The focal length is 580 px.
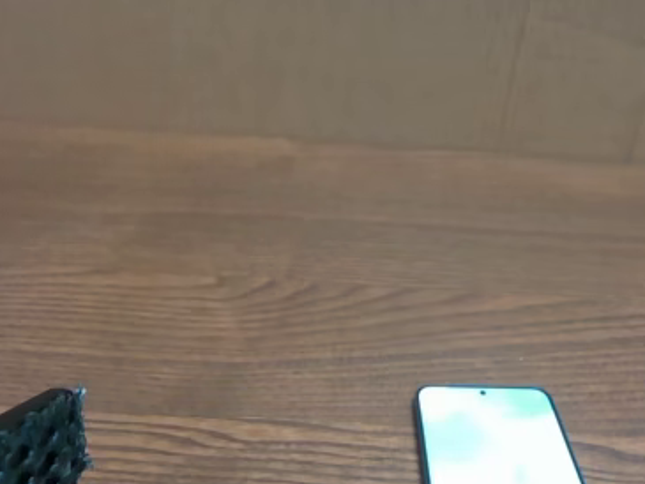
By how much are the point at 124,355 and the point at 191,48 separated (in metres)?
0.36

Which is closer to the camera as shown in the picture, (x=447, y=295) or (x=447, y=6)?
(x=447, y=295)

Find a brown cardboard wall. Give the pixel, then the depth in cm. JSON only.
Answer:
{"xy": [324, 6], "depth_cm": 55.3}

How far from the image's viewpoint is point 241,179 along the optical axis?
537mm

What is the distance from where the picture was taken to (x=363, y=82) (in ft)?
1.93

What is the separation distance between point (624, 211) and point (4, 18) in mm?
632

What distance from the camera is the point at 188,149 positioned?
0.59 meters

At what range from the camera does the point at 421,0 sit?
54.5cm

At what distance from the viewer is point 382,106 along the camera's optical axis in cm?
60.1

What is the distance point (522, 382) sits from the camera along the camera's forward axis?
0.33 m

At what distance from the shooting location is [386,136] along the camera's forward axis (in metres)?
0.62

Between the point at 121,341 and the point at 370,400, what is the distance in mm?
153

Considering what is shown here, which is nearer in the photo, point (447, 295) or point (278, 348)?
point (278, 348)

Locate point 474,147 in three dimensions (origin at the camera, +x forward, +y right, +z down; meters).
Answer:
(0.619, 0.168, -0.104)

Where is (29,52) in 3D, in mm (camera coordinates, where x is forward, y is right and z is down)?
(597, -299, -195)

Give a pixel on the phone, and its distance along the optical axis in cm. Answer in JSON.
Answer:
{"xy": [504, 456], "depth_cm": 28.6}

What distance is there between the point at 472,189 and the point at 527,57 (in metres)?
0.16

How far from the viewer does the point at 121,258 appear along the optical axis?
0.43m
